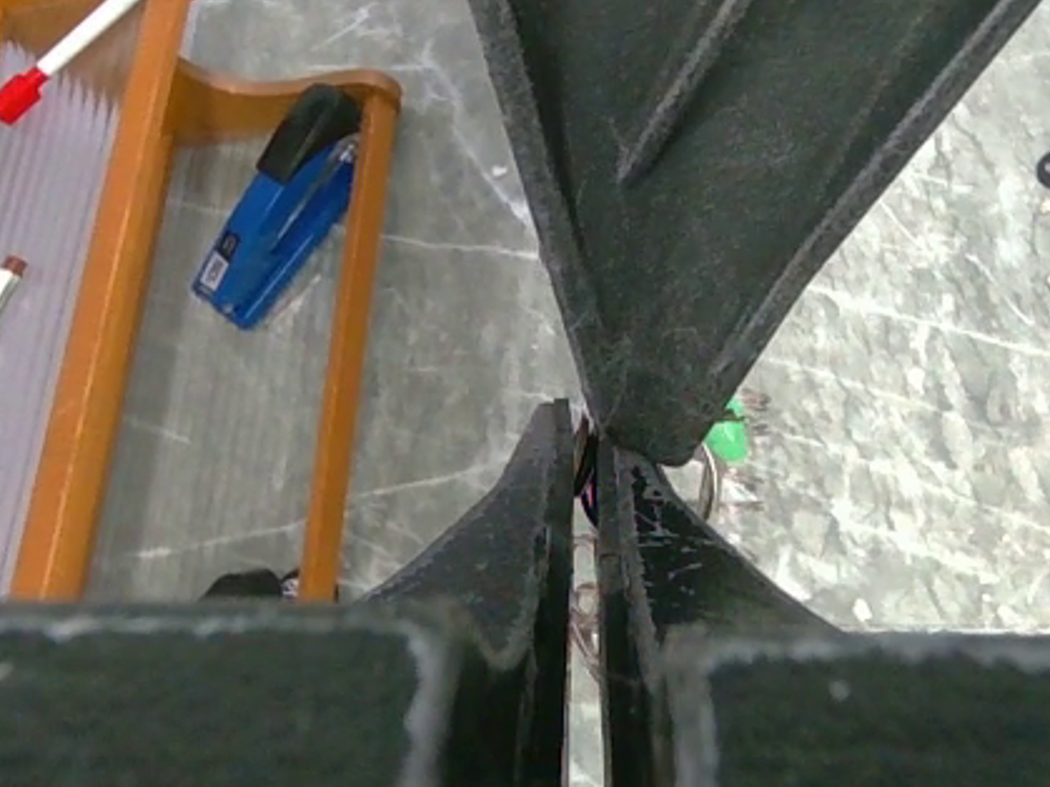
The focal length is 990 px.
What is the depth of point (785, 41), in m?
0.098
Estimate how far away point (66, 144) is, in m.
0.487
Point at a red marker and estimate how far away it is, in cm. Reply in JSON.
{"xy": [16, 96], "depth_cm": 49.4}
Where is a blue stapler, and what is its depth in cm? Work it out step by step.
Position in the image: (294, 201)
Endpoints: (230, 319), (350, 96)
Size in pixels = sqrt((350 - 230)^2 + (319 - 96)^2) = 253 px
Real size: about 15.1 cm
Distance = focal length * real size / size in pixels = 990 * 15.1 / 253 = 59.1 cm
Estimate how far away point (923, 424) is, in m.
0.462
